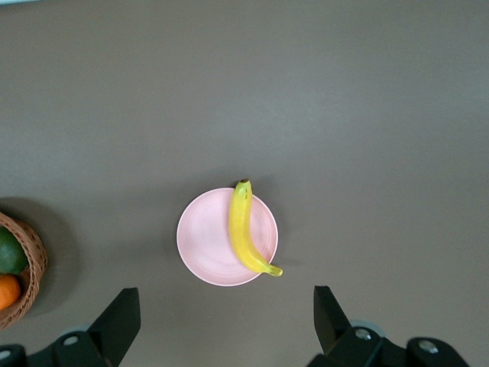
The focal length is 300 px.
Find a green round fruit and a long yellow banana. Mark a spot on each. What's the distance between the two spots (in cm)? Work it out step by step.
Green round fruit: pixel (14, 261), depth ≈ 52.1 cm
Long yellow banana: pixel (247, 252), depth ≈ 55.8 cm
Difference in the image plane ≈ 41.4 cm
Depth difference = 55.8 - 52.1 = 3.7 cm
Straight-line distance = √(difference in the image plane² + depth difference²) = √(41.4² + 3.7²) = 41.6 cm
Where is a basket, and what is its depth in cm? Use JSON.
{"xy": [29, 278], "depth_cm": 57.6}
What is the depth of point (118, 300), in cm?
13.4
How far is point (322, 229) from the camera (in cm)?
60.2
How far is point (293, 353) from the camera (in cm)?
63.1
